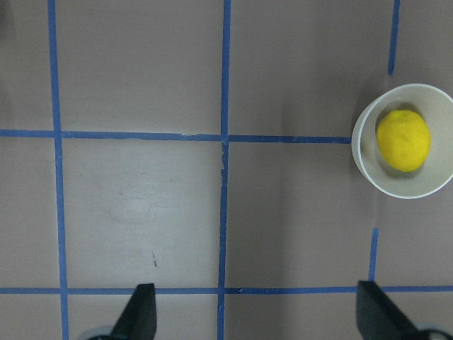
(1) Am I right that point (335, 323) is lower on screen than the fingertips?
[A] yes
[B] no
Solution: [A] yes
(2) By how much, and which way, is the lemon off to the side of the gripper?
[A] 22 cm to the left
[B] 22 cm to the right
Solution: [B] 22 cm to the right
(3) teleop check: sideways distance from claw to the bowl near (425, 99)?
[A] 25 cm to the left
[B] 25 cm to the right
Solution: [B] 25 cm to the right
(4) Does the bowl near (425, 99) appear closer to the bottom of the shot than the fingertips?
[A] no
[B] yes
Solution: [A] no
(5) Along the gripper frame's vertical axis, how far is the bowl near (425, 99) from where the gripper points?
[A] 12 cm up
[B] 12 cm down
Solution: [A] 12 cm up
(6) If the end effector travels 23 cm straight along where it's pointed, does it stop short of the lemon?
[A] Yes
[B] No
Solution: [A] Yes
